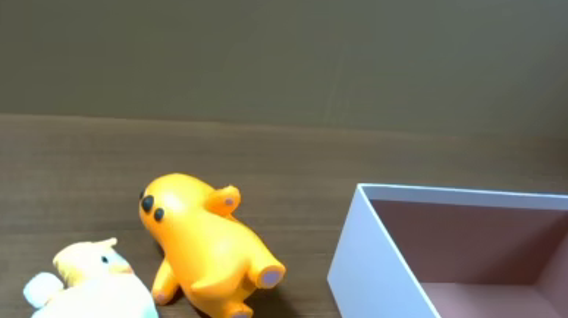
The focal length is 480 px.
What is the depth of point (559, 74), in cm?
66.3
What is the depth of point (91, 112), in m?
0.595
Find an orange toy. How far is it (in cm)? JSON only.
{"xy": [217, 263], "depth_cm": 30.8}
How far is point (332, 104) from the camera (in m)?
0.638
